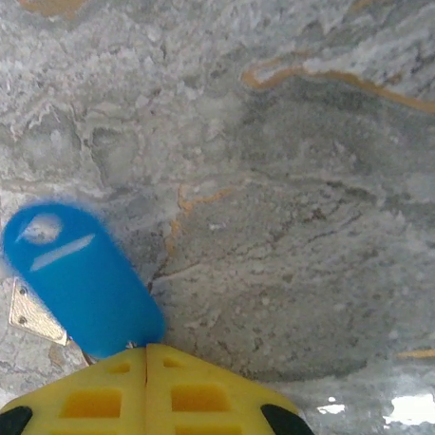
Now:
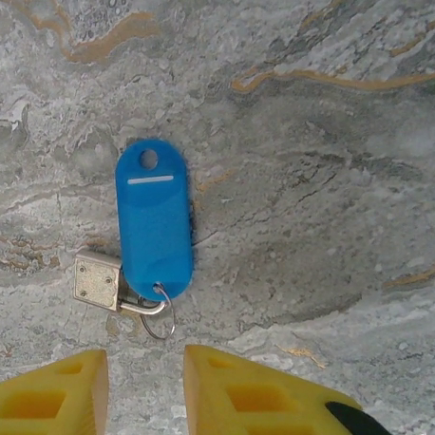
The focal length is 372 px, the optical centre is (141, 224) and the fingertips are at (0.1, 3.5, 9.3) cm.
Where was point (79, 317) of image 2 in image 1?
[16, 339]
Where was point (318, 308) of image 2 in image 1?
[311, 369]
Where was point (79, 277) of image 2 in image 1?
[18, 301]
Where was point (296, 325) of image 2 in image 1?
[282, 385]
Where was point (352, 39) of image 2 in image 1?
[416, 39]
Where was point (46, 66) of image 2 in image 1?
out of view
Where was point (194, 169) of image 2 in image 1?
[179, 181]
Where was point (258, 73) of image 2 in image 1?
[281, 67]
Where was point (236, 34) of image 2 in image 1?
[259, 7]
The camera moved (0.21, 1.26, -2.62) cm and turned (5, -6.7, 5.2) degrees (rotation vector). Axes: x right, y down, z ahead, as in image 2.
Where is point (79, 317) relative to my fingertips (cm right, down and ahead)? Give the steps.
In image 1: (16, 339)
Lens distortion: small
Corrected for the turn = (16, 339) rotated by (-5, 6.7, -5.2) degrees = (72, 381)
Disparity in y = 381 − 317 = 64 px
Pixels from centre = 381 − 224 = 157 px
Depth = (focal length × move down − pixels from centre × move ahead) / disparity = (372 × 1.26 − 157 × (-2.62)) / 64 = (468.72 − (-411.34)) / 64 = 880.06 / 64 = 13.8 cm
Right of the camera = (x − centre x) × depth / focal length = (79 − 141) × 13.8 / 372 = -2.3 cm
Down from the camera = (y − centre y) × depth / focal length = (317 − 224) × 13.8 / 372 = 3.5 cm
From the fingertips = (right, down, depth) − fingertips = (-2.3, 3.5, 13.8) − (0.1, 3.5, 9.3) = (-2.4, 0.0, 4.5) cm
Between the fingers? no
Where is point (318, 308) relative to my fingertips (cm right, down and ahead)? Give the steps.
In image 1: (311, 369)
Lens distortion: small
Corrected for the turn = (311, 369) rotated by (-5, 6.7, -5.2) degrees = (391, 399)
Disparity in y = 399 − 308 = 91 px
Pixels from centre = 399 − 224 = 175 px
Depth = (focal length × move down − pixels from centre × move ahead) / disparity = (372 × 1.26 − 175 × (-2.62)) / 91 = (468.72 − (-458.5)) / 91 = 927.22 / 91 = 10.2 cm
Right of the camera = (x − centre x) × depth / focal length = (318 − 141) × 10.2 / 372 = 4.9 cm
Down from the camera = (y − centre y) × depth / focal length = (308 − 224) × 10.2 / 372 = 2.3 cm
From the fingertips = (right, down, depth) − fingertips = (4.9, 2.3, 10.2) − (0.1, 3.5, 9.3) = (4.8, -1.2, 0.9) cm
Between the fingers? maybe
